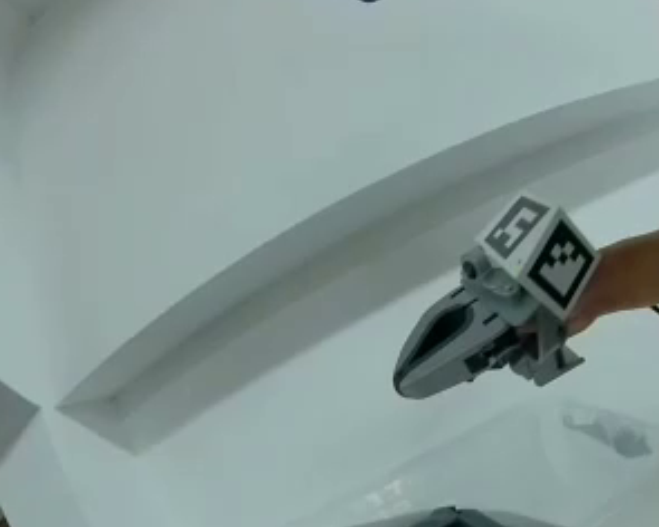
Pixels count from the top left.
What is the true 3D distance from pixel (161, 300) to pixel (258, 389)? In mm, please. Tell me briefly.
I'd say 246 millimetres.

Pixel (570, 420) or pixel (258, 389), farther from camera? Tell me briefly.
Pixel (258, 389) is further away.

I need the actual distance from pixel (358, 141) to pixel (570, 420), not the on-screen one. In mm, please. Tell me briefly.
Just about 548 millimetres.

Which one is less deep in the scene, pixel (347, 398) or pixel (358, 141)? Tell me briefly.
Pixel (358, 141), I think.

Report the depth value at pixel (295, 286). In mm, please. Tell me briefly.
Maybe 689 millimetres.

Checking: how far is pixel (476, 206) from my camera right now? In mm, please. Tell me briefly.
Somewhere near 619 millimetres.

